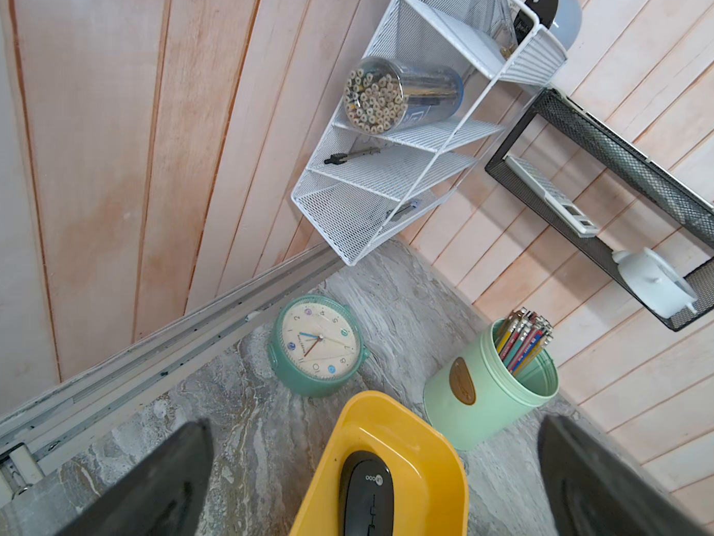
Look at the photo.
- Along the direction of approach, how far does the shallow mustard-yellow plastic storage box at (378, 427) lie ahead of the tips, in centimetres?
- ~21.9 centimetres.
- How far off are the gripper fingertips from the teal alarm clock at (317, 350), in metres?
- ~0.366 metres.
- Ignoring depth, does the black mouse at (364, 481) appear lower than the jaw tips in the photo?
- Yes.
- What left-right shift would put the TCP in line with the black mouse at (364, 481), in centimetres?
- Left 1.0 centimetres.
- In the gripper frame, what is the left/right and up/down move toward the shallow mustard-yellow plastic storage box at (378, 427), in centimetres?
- Right 0.5 centimetres, down 30.6 centimetres.
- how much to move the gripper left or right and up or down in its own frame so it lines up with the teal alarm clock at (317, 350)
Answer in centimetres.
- Left 7.4 centimetres, down 23.6 centimetres.
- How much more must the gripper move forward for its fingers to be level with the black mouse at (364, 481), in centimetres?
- ~15.4 centimetres.
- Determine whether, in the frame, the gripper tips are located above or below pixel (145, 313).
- Below.
